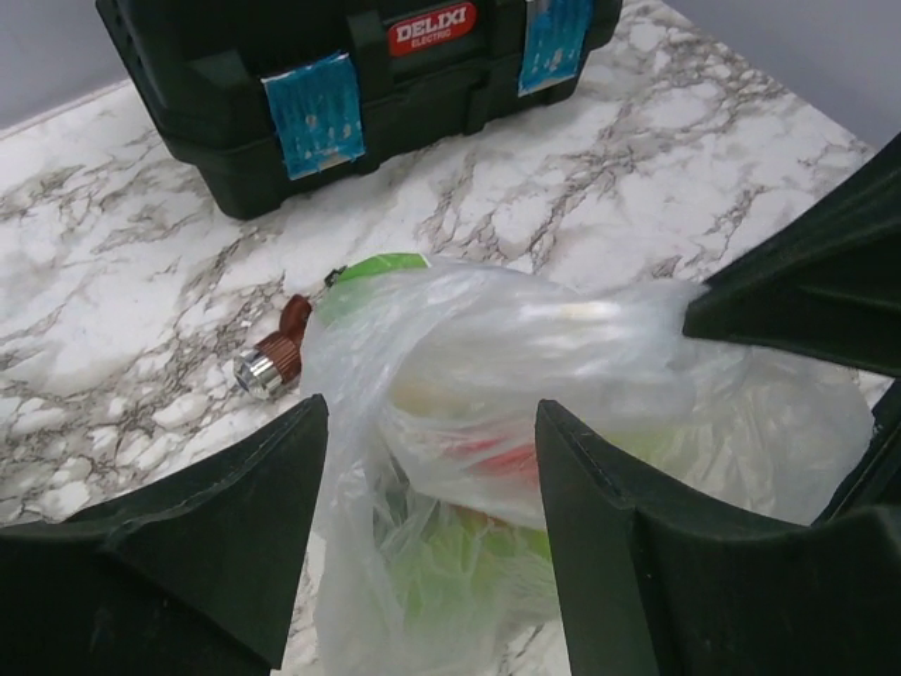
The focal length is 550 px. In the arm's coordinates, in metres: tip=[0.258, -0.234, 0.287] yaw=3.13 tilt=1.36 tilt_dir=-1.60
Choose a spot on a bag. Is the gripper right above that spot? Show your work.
Bag: at (432, 358)
Going straight down, the gripper lands at: (425, 458)
Error right in the image ~ 0.001 m
Error up in the image ~ 0.028 m
Image right, in the arm's axes = (cos(yaw), sin(yaw)) = (cos(3.13), sin(3.13)) = (-1.000, 0.012)
Image up, in the arm's axes = (-sin(yaw), cos(yaw)) = (-0.012, -1.000)
Move = error right * image right + error up * image up = 0.001 * (-1.000, 0.012) + 0.028 * (-0.012, -1.000) = (-0.001, -0.028) m
Target = tip + move = (0.258, -0.234) + (-0.001, -0.028) = (0.257, -0.262) m
Length of the move = sqrt((-0.001)**2 + (-0.028)**2) = 0.028 m
Lined up (within 0.02 m)? 0.028 >= 0.02, so no
